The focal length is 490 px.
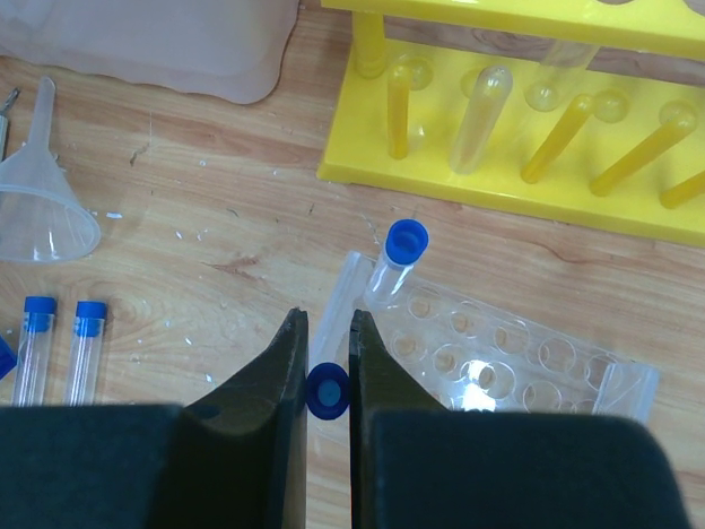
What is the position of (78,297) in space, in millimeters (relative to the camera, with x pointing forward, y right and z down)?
(249, -141, 17)

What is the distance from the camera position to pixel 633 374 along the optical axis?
22.0 cm

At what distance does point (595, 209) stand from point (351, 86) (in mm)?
131

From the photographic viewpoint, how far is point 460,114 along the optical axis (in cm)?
23.6

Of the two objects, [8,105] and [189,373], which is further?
[8,105]

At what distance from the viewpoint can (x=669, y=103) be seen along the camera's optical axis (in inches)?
9.01

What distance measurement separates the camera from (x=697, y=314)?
0.224m

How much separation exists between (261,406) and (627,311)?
0.207 metres

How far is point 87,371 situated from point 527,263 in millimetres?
223

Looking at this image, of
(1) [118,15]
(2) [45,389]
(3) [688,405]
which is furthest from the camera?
(2) [45,389]

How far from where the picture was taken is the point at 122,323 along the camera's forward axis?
0.803 feet

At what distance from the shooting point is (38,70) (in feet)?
0.906

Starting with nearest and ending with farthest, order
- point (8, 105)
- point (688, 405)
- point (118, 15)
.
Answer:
1. point (118, 15)
2. point (688, 405)
3. point (8, 105)

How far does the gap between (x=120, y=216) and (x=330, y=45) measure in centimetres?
14.6

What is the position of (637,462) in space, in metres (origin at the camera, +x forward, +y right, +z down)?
(0.032, 0.019, 0.013)

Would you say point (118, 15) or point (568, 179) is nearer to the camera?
point (118, 15)

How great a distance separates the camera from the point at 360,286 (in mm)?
237

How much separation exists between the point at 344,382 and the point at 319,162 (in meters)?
0.156

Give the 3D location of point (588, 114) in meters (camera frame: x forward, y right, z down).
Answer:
(0.165, 0.081, -0.052)

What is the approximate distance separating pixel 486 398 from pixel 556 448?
0.202 m

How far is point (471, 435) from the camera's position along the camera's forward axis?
0.033m

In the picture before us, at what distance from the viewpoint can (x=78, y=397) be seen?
9.41 inches
